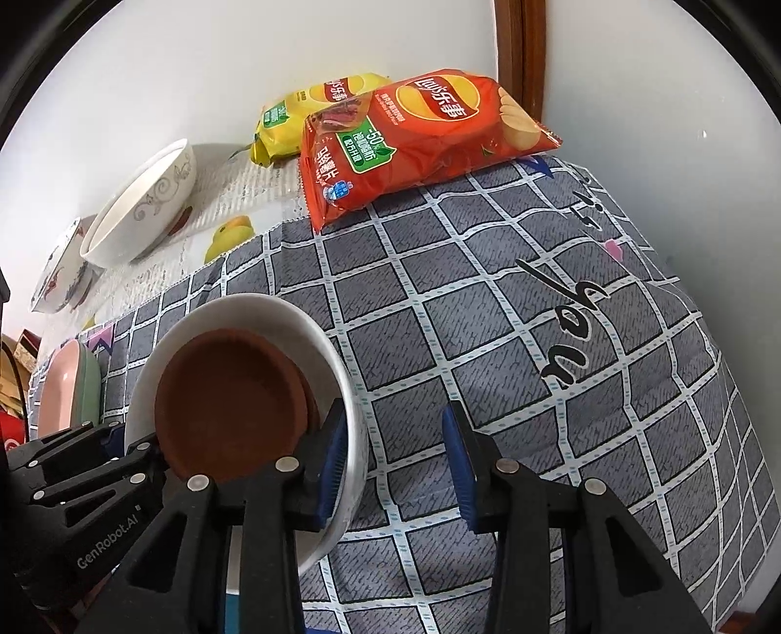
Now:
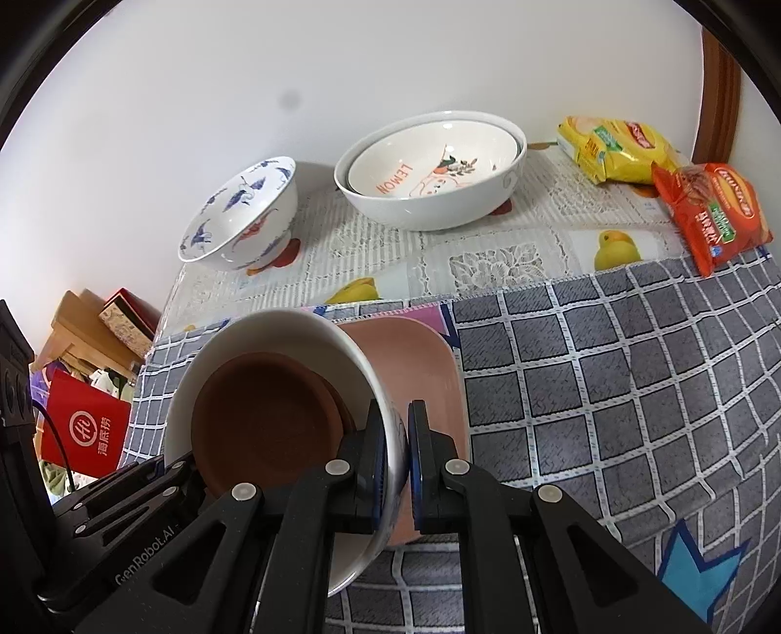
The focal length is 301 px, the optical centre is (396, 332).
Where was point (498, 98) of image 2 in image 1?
[212, 113]
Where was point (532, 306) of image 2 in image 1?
[147, 315]
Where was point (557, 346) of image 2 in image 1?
[147, 348]
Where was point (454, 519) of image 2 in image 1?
on the gripper
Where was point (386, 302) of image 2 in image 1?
[96, 327]
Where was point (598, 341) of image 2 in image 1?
hidden
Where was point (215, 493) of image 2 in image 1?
on the gripper
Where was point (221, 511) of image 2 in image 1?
on the gripper
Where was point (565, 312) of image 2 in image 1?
[161, 317]
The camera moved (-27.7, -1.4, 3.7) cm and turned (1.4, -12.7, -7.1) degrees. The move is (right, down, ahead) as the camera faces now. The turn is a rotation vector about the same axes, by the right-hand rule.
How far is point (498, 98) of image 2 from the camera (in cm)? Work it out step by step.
Match in image 1: (212, 113)
Lens distortion: too large to triangulate
Depth by eye ≈ 28.3 cm
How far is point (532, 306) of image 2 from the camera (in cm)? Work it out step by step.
Match in image 1: (147, 315)
Lens distortion: too large to triangulate
Depth by eye ≈ 21.3 cm
